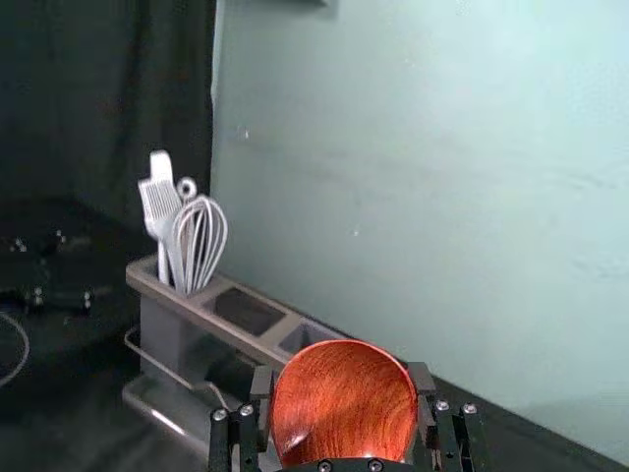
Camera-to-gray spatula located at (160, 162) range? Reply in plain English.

Its depth is about 35.1 cm.

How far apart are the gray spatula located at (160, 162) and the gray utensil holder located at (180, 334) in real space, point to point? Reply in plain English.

Best guess: 15.7 cm.

